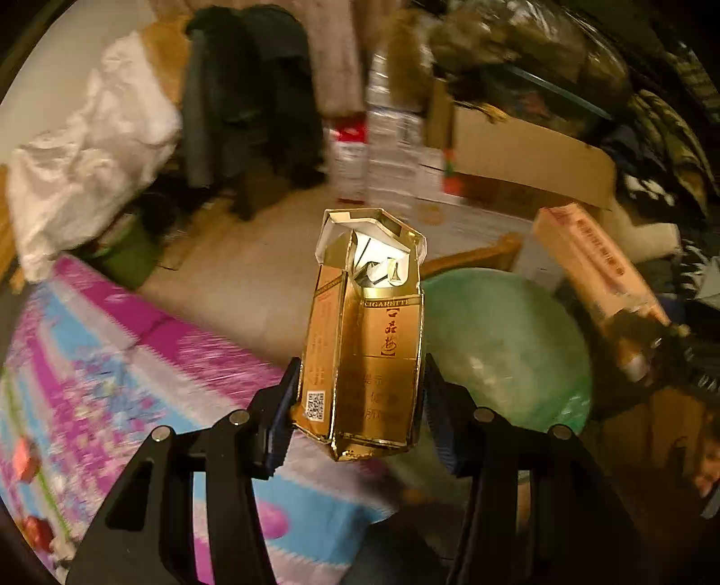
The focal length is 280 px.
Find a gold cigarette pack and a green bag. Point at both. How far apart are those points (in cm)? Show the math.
Gold cigarette pack: pixel (367, 342), depth: about 10.0 cm
Green bag: pixel (509, 347), depth: about 35.3 cm
Difference in the image plane: about 21.7 cm
Depth difference = 35.3 - 10.0 = 25.3 cm
Straight-line distance = sqrt(difference in the image plane^2 + depth difference^2) = sqrt(21.7^2 + 25.3^2) = 33.3 cm
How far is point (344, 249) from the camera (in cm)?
11.2
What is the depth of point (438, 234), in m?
0.67
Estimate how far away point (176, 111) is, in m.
0.74
